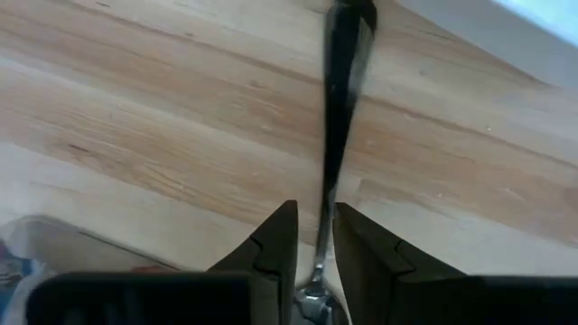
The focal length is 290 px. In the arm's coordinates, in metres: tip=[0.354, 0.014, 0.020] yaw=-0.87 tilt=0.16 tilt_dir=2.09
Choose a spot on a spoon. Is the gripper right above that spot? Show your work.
Spoon: at (336, 135)
Spot straight below the gripper: (321, 183)
Error right in the image ≈ 0.006 m
Error up in the image ≈ 0.024 m
Image right, in the arm's axes = (cos(yaw), sin(yaw)) = (cos(-0.87), sin(-0.87)) = (0.645, -0.764)
Image up, in the arm's axes = (-sin(yaw), cos(yaw)) = (0.764, 0.645)
Move = error right × image right + error up × image up = 0.006 × (0.645, -0.764) + 0.024 × (0.764, 0.645) = (0.022, 0.011) m
Target = tip + move = (0.354, 0.014) + (0.022, 0.011) = (0.376, 0.025) m
Length of the move = √(0.022² + 0.011²) = 0.025 m
Lined up (within 0.02 m)? 0.025 ≥ 0.02, so no
